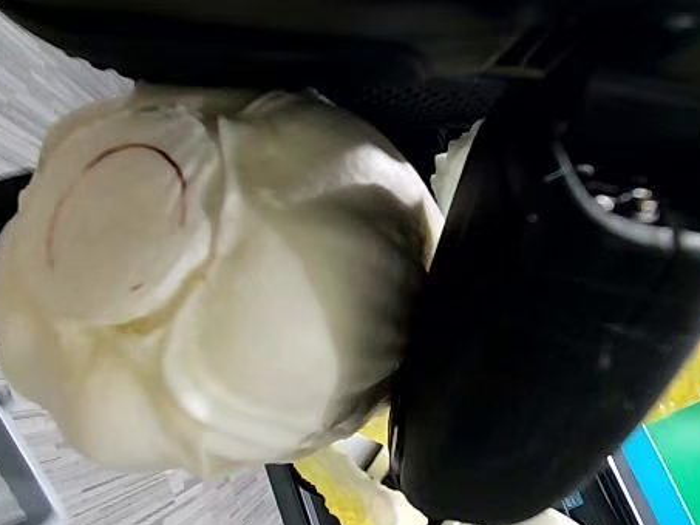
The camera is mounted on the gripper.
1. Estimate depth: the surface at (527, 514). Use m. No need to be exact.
The camera is 0.08 m from the surface at (527, 514).
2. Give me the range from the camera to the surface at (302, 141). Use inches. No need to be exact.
It's 3 in away.
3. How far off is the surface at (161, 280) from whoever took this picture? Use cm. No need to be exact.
Roughly 8 cm from the viewpoint.
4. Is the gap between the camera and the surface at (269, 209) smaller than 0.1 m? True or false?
True
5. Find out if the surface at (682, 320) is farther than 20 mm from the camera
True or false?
True
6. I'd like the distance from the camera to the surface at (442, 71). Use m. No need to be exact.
The depth is 0.07 m.
